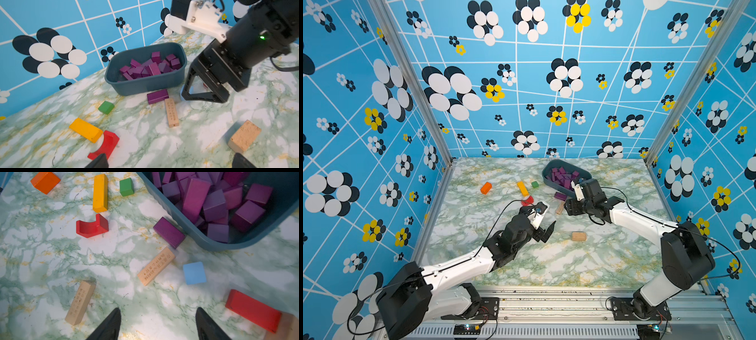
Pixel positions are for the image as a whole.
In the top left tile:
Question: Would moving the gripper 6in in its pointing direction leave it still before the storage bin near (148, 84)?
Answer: Yes

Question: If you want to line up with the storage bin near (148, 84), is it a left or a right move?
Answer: Left

